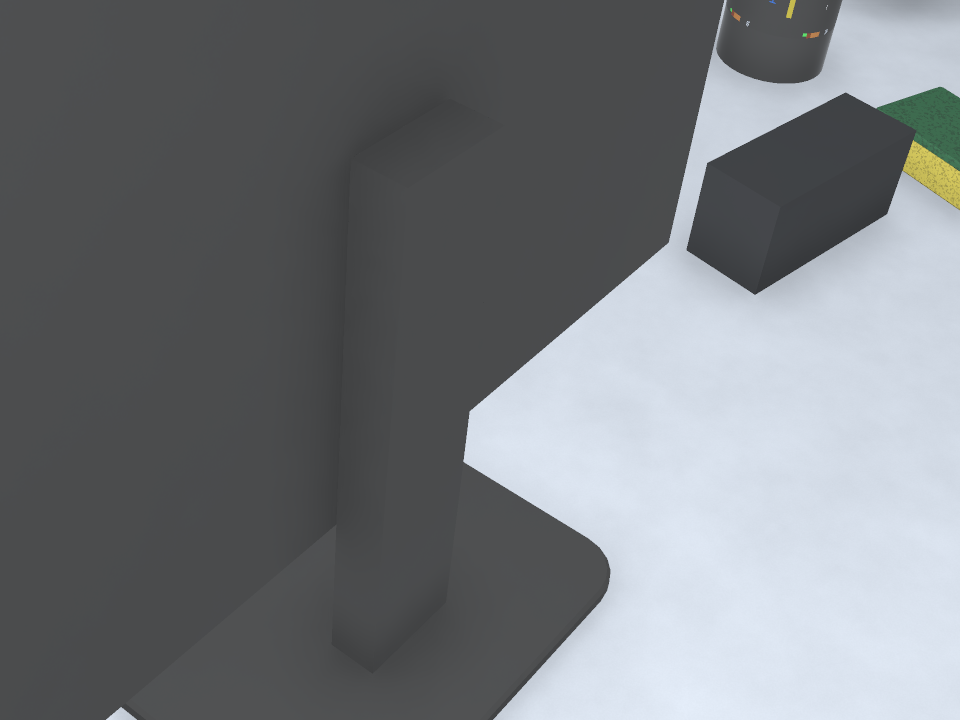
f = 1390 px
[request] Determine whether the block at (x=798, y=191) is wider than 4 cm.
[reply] yes
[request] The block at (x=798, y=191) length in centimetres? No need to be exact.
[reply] about 17 cm
